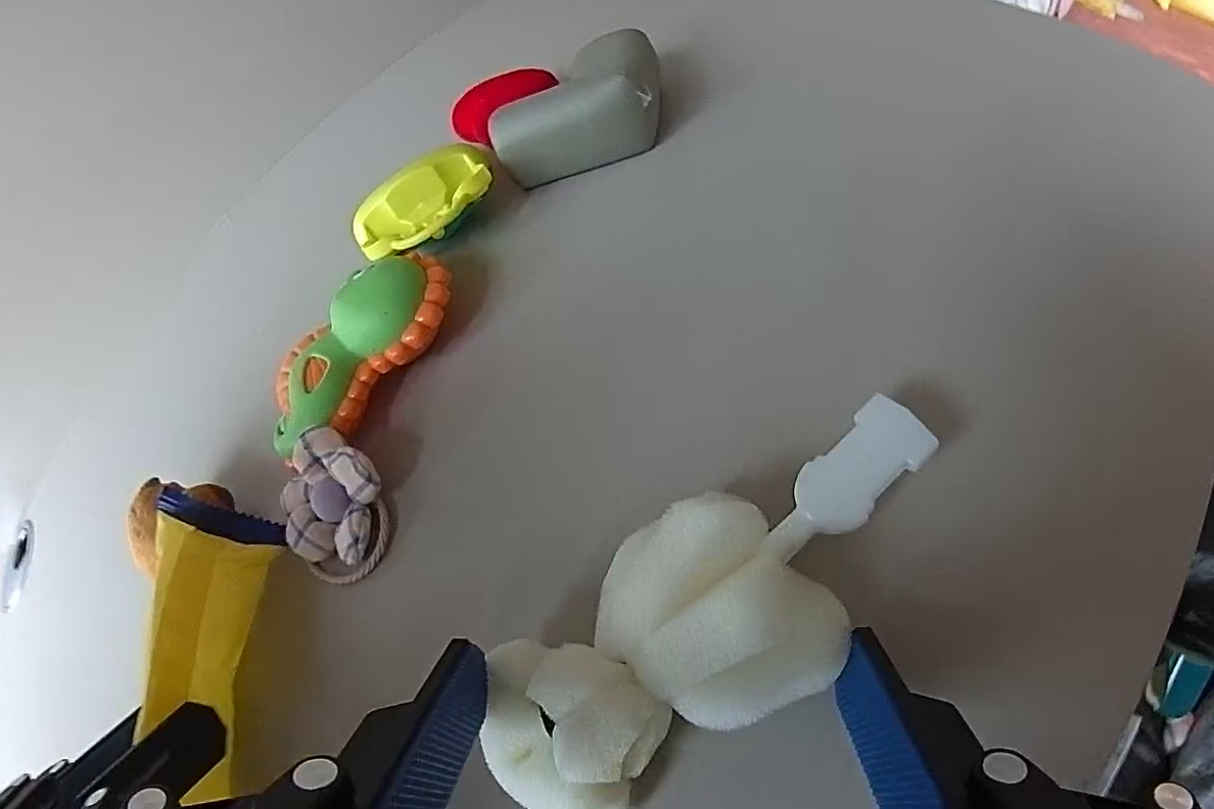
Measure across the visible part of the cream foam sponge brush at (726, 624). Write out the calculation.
Real span ≈ 4.3 cm
Endpoints: (657, 520), (781, 706)
Span in pixels = √((781 - 657)² + (706 - 520)²) = 224 px
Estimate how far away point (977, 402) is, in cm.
13.5
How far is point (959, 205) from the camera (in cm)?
16.0
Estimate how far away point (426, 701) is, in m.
0.089
